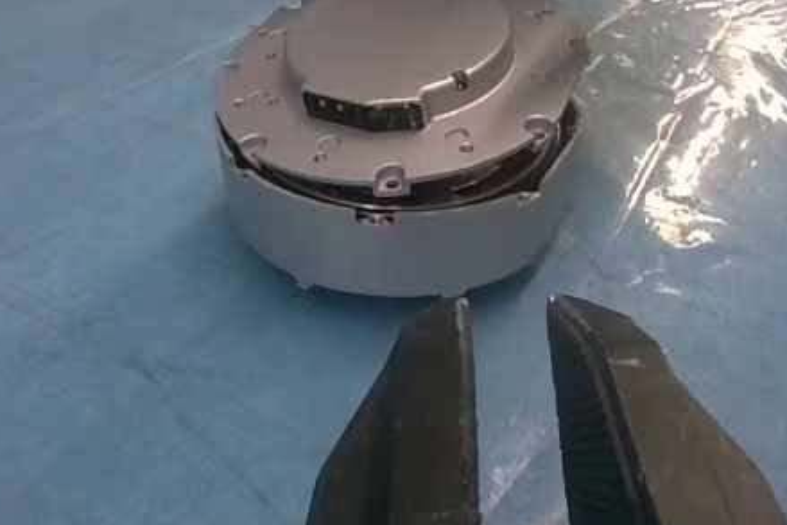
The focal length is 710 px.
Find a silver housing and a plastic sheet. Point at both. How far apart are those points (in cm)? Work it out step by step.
Silver housing: pixel (400, 115), depth ≈ 14.7 cm
Plastic sheet: pixel (94, 432), depth ≈ 13.7 cm
Gap across the image ≈ 8.8 cm
Depth gap = 14.7 − 13.7 = 1.0 cm
Straight-line distance = √(gap across the image² + depth gap²) = √(8.8² + 1.0²) = 8.9 cm
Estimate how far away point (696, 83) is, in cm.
25.5
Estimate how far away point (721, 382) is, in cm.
15.2
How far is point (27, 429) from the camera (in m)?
0.14
